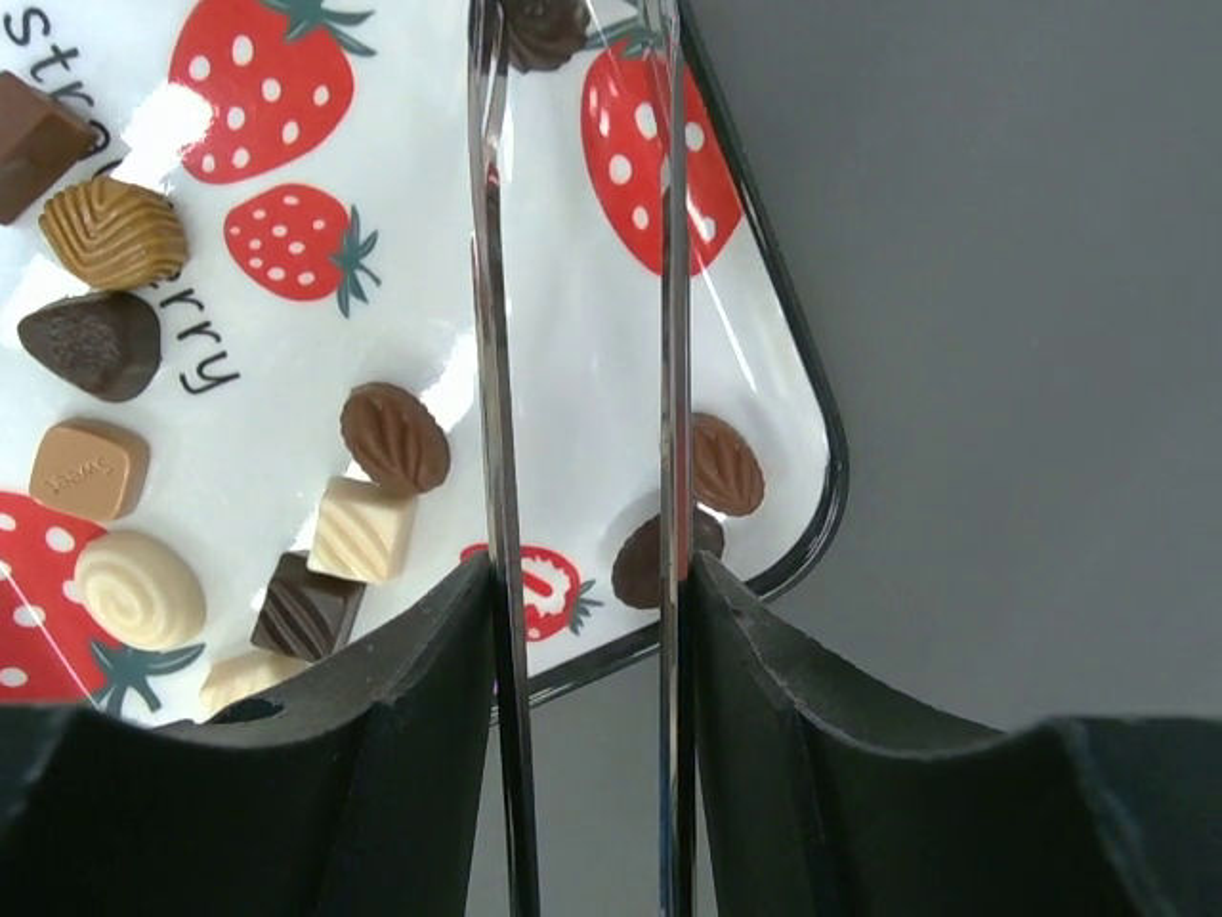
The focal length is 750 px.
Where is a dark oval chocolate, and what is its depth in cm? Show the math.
Position in the image: (728, 486)
Endpoints: (729, 425), (729, 514)
Span in pixels = 514 - 425 = 89 px
Real span: about 2.7 cm
Distance = focal length * real span / span in pixels = 750 * 2.7 / 89 = 22.8 cm
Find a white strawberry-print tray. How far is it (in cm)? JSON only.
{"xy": [298, 125], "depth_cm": 20.5}
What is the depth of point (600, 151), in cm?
21.4
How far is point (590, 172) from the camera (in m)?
0.21
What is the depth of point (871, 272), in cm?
23.0
